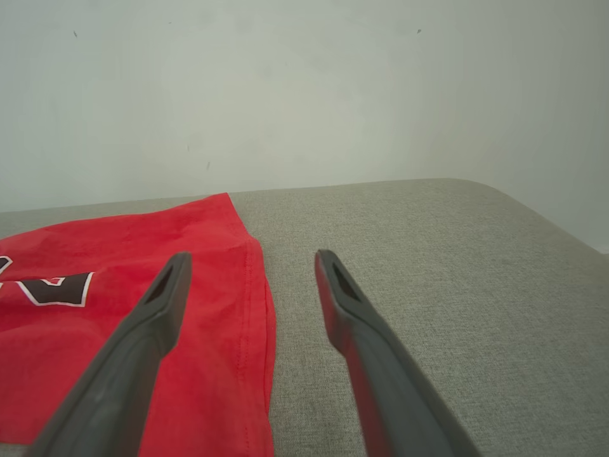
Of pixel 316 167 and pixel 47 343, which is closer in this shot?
pixel 47 343

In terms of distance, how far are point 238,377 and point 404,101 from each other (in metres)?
0.531

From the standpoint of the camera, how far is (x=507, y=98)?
573 millimetres

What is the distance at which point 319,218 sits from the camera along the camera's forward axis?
0.353 meters

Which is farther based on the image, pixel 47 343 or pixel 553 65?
pixel 553 65

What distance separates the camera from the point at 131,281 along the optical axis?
0.230 meters

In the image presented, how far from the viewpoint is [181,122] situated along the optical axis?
52.8cm

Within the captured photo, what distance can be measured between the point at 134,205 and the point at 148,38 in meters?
0.280

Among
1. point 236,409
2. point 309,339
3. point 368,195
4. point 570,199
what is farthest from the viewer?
point 570,199

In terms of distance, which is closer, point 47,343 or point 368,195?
point 47,343

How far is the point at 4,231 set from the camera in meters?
0.335

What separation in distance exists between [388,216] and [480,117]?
1.182ft

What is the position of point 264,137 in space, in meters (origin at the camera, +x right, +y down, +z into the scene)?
(-0.072, -0.166, 0.560)

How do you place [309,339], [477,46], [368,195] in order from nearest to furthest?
1. [309,339]
2. [368,195]
3. [477,46]

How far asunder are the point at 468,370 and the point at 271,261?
16.1 cm

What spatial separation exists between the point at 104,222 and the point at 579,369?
1.260 feet

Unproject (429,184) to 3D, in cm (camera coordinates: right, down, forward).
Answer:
(17.5, -6.3, 46.4)

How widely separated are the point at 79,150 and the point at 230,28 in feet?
1.143

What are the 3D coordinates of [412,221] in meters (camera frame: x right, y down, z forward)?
(0.115, -0.007, 0.352)

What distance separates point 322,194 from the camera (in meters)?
0.422

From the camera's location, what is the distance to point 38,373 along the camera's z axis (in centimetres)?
16.3

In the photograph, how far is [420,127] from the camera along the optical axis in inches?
22.96

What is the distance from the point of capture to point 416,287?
257mm
